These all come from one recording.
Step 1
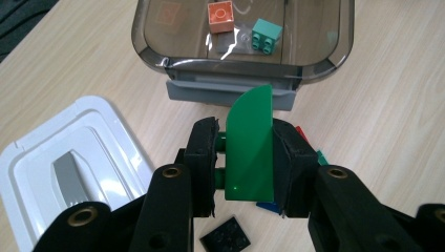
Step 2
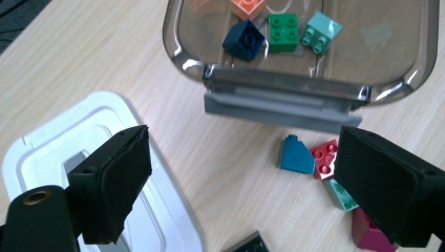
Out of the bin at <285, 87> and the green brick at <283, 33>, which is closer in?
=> The bin
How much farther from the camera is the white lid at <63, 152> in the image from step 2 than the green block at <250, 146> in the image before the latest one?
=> 174 millimeters
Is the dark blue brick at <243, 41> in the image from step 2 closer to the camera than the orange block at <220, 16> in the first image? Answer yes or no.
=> Yes
